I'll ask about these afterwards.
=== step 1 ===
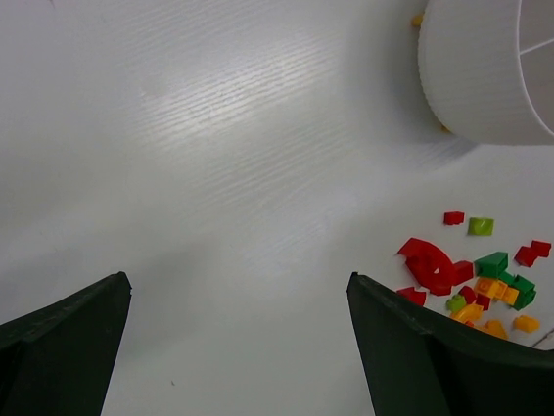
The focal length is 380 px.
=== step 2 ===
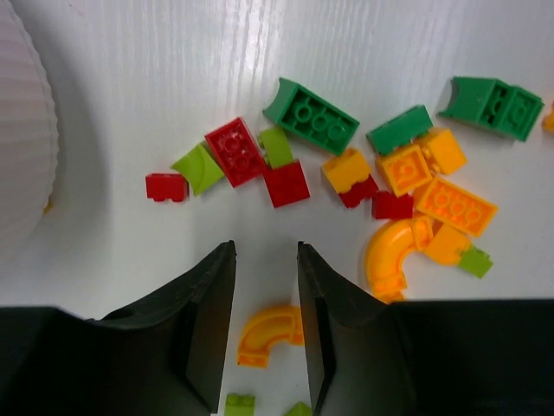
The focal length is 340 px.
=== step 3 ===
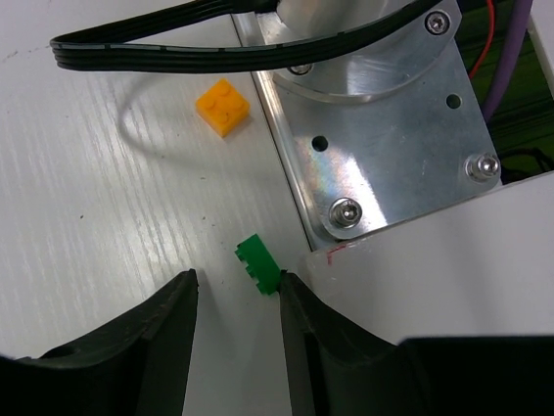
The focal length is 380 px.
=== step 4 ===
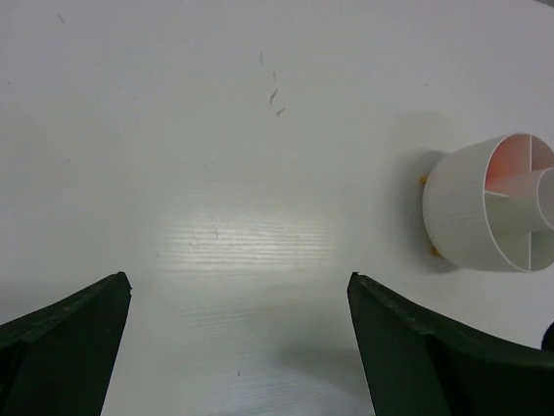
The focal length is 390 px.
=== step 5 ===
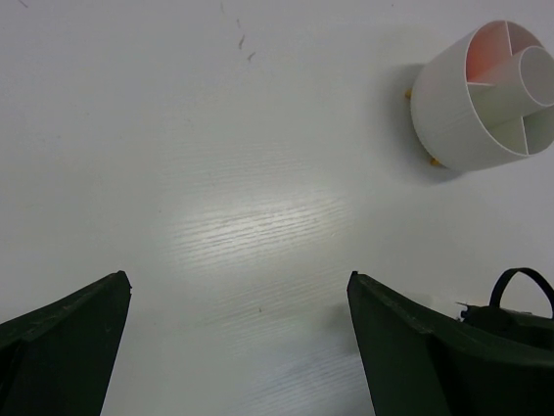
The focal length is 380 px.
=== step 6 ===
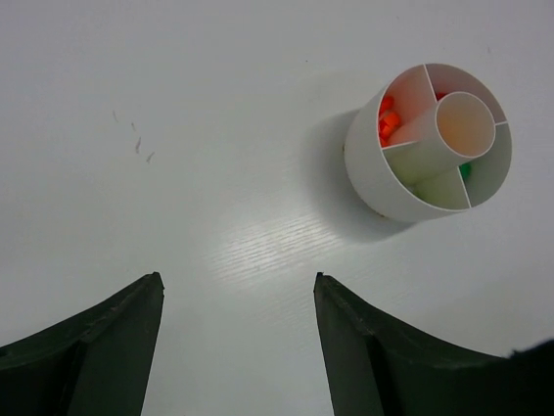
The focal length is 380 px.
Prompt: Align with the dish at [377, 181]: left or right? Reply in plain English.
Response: Hmm, right.

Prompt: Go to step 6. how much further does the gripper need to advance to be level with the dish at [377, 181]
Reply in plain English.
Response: 19.3 centimeters in the pointing direction.

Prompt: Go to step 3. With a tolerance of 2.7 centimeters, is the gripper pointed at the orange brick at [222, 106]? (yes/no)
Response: no

